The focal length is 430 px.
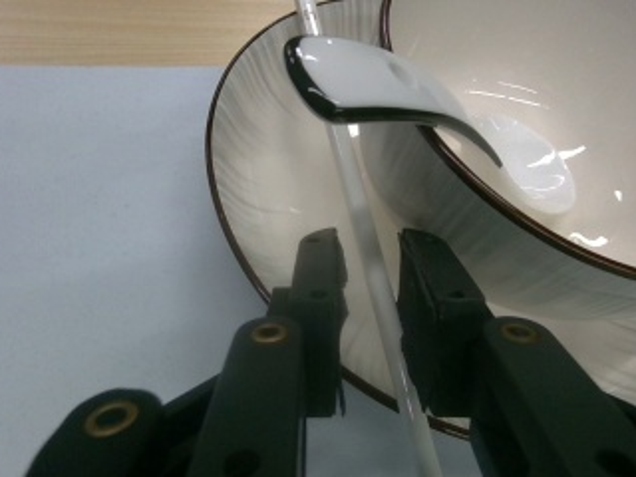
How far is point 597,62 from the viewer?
0.14 meters

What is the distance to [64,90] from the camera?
0.16 meters

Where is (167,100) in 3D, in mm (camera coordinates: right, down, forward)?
(-59, -55, 172)

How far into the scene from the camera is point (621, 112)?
0.14 meters

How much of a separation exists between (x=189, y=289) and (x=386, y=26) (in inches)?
3.65

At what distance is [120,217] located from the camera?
14.3 centimetres

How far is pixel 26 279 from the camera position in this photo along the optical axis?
127 millimetres

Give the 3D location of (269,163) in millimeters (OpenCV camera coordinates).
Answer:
(-17, -26, 151)

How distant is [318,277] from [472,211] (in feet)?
0.11

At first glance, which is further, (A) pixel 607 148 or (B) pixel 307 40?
(A) pixel 607 148

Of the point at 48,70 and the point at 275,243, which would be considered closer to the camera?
the point at 275,243

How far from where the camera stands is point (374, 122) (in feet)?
0.22

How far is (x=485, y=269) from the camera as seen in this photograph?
95 mm

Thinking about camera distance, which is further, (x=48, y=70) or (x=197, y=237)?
(x=48, y=70)

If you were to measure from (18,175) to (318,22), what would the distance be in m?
0.12

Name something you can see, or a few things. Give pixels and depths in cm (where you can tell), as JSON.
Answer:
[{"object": "clear thin rod", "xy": [374, 289]}, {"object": "white dark-rimmed saucer", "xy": [273, 199], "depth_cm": 14.5}]

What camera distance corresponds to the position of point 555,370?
0.06m

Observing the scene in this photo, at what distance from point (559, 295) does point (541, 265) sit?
0.01 m
